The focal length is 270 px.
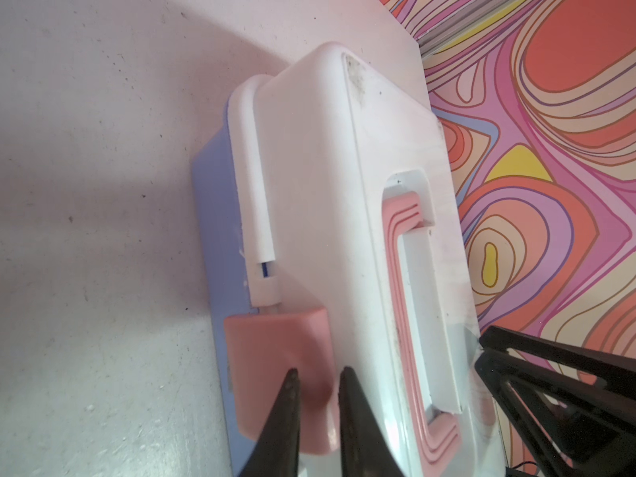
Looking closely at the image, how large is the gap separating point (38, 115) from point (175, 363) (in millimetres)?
142

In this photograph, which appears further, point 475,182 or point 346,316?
point 475,182

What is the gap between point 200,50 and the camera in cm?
20.3

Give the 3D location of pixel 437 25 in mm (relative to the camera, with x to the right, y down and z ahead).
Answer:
(282, -469, 618)

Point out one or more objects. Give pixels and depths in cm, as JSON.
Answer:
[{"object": "pink latch", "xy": [277, 343], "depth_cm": 10.4}, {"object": "tool kit", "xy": [326, 186], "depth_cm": 10.2}, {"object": "pale tabletop", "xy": [57, 207], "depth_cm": 13.4}]

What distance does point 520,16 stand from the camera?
0.544 m

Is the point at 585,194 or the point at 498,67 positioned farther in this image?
the point at 498,67

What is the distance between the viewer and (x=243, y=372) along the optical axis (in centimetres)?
11.4

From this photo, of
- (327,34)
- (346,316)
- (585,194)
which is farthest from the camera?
(585,194)

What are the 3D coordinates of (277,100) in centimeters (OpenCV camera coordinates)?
(-1.8, -5.6, 11.5)

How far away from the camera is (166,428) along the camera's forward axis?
15.5cm

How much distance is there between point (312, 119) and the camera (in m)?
0.105

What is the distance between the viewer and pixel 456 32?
0.620 metres

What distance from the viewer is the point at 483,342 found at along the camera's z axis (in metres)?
0.177

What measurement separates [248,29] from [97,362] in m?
0.265

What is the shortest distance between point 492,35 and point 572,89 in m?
0.199

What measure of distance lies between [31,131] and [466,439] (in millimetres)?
270

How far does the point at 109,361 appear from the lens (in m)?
0.141
